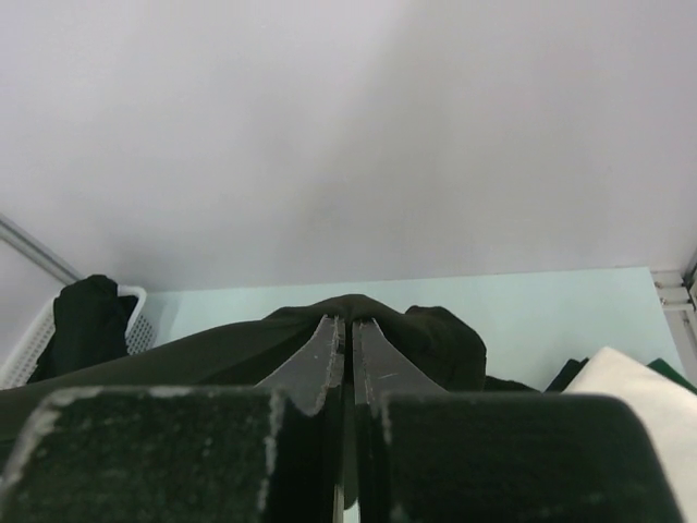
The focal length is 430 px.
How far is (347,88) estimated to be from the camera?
49.9 cm

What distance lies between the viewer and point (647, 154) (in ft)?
1.667

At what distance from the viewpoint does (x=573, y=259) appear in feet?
2.225

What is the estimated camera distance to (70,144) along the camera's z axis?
635 millimetres

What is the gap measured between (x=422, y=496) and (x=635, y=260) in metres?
0.767

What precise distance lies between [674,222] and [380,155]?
422 mm

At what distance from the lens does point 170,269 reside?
88.0 centimetres

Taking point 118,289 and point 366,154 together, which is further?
point 118,289

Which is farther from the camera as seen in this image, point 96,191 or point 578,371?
point 96,191

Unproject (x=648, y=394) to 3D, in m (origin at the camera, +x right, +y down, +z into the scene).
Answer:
(0.312, 0.138, 0.445)

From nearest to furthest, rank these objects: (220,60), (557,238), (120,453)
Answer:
(120,453), (220,60), (557,238)

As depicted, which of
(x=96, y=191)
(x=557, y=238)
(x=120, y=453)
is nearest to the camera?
(x=120, y=453)

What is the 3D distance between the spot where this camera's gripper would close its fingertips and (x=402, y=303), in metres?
0.621

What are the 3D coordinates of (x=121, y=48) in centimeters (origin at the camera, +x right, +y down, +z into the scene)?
(-27.4, -25.5, 49.8)

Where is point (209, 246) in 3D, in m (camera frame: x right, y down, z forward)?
(-0.268, -0.033, 0.794)

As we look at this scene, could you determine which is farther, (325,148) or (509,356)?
(509,356)

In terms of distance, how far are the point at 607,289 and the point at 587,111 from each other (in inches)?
12.40

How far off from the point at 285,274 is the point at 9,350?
0.568 m

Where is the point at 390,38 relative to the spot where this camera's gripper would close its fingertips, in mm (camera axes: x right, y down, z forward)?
(40, -254, 296)

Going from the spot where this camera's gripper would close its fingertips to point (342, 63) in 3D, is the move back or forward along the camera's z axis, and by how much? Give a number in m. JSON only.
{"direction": "forward", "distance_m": 0.326}

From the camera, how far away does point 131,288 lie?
2.723 ft

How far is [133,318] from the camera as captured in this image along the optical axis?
786mm

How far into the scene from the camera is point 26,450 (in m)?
0.032

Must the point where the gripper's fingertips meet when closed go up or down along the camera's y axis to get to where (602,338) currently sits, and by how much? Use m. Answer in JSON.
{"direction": "down", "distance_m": 0.092}

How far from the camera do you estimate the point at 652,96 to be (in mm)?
453

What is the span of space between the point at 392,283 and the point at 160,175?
43.4 cm

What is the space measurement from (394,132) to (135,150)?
38.6 centimetres
